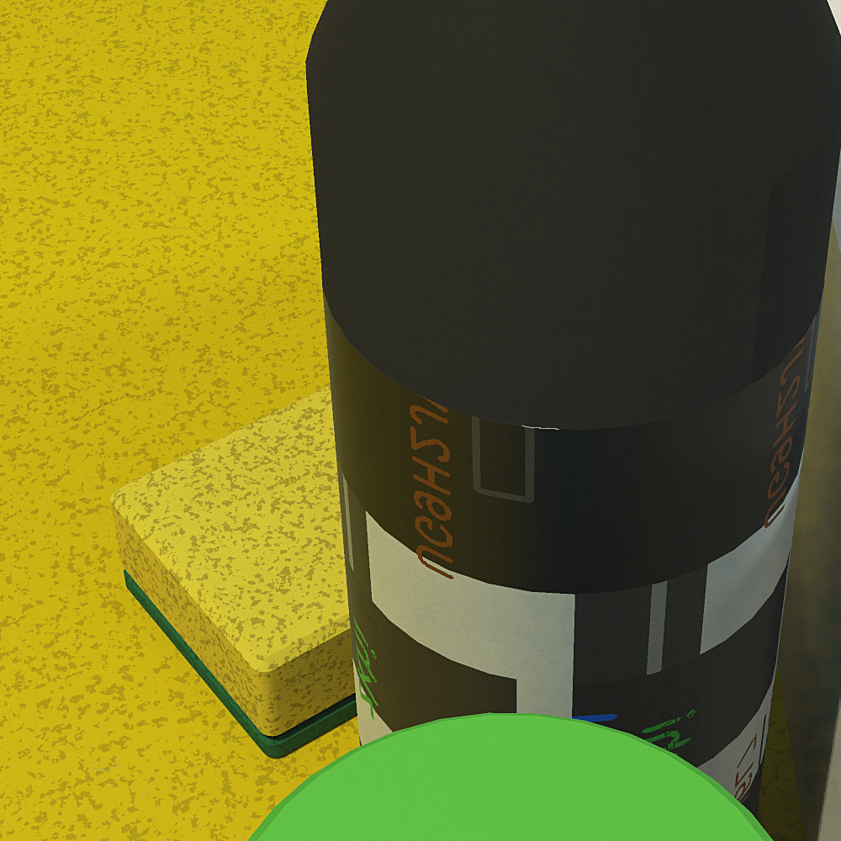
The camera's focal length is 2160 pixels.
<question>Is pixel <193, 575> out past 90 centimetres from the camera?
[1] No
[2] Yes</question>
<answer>1</answer>
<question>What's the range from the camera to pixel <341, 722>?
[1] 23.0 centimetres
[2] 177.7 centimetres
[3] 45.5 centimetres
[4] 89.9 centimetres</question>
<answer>3</answer>
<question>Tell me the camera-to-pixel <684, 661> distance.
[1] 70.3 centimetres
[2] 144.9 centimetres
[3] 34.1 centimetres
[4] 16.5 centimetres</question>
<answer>3</answer>
